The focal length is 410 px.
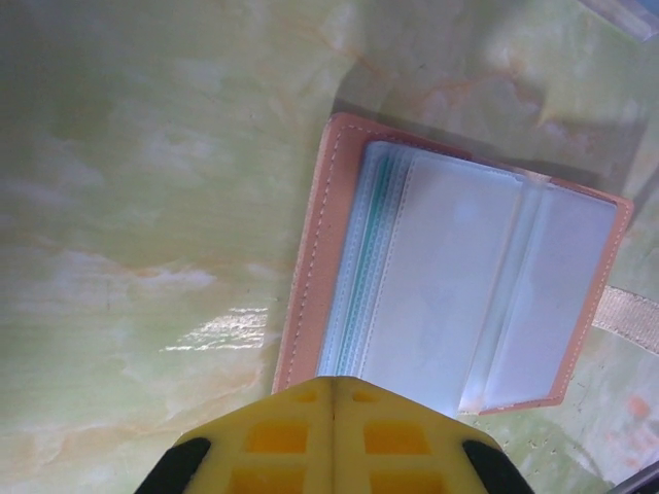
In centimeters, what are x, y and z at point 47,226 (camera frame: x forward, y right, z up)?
(8.3, -5.8, 0.4)

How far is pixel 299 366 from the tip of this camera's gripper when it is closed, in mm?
26

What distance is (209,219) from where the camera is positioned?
100 mm

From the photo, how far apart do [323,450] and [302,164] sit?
0.071 m

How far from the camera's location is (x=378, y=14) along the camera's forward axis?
0.108m

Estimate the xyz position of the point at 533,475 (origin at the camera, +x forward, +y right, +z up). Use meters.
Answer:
(0.254, 0.130, -0.146)

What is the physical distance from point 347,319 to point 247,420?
51 mm

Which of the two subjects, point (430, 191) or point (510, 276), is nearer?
point (430, 191)

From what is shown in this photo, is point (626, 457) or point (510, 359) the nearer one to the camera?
point (510, 359)

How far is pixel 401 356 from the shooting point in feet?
0.428

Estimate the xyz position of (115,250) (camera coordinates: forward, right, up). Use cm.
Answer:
(9.1, -4.8, -0.1)

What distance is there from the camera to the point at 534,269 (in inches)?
6.37

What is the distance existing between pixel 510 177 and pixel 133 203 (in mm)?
113

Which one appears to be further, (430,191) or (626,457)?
(626,457)

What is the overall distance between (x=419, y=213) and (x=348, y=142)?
0.029m

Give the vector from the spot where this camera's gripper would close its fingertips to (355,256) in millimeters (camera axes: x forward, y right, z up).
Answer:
(18, 6, 27)

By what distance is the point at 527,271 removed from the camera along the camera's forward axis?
0.524ft

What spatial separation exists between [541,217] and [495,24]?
0.071 metres

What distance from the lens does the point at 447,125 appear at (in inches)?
5.18

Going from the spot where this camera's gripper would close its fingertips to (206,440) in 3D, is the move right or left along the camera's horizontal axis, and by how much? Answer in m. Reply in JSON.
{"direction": "left", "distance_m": 0.021}

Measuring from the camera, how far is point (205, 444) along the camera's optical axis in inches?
2.50

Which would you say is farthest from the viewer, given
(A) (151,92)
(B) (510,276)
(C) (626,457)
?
(C) (626,457)

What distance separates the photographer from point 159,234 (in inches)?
3.72

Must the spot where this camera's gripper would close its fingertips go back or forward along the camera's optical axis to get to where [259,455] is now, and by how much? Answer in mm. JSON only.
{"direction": "back", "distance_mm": 35}

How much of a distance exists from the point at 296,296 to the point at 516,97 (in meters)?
0.107

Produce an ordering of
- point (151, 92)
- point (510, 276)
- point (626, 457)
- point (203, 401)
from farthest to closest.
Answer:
point (626, 457)
point (510, 276)
point (203, 401)
point (151, 92)

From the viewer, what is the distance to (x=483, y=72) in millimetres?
133
